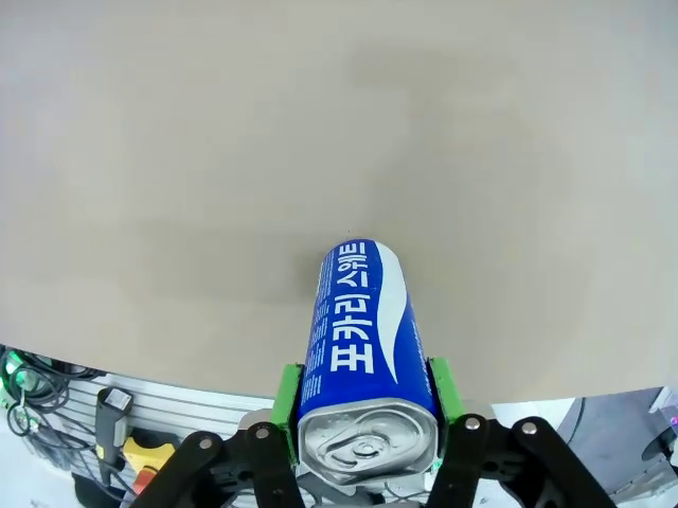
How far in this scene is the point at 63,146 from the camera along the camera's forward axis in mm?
201

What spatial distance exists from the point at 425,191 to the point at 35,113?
0.881 ft

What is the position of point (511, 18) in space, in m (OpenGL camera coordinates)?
(0.095, 0.136, -0.166)

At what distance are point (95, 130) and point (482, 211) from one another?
9.76 inches

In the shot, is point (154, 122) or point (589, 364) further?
point (589, 364)

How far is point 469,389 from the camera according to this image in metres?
0.288

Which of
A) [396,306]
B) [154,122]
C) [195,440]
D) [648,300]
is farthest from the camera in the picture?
[648,300]

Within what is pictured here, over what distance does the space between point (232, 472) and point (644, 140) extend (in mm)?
293

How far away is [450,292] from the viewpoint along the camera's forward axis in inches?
9.69

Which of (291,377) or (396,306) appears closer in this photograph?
(291,377)

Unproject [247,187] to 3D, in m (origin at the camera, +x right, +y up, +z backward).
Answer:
(-0.054, 0.044, -0.216)

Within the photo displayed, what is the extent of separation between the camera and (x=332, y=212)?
22.2 centimetres

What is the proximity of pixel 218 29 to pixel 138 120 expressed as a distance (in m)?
0.073

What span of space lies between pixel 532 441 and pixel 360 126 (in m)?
0.172

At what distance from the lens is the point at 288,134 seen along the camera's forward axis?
0.661 ft

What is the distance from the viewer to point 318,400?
4.12 inches

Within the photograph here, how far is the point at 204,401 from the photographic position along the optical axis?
1.536 ft

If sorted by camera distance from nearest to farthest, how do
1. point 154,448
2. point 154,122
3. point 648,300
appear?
point 154,122, point 648,300, point 154,448

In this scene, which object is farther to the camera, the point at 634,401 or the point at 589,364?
the point at 634,401

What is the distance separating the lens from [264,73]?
18.6 centimetres

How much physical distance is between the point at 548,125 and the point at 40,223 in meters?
0.357

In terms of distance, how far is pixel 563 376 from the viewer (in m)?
0.284

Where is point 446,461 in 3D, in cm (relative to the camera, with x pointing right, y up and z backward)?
(2.6, -4.9, -8.3)
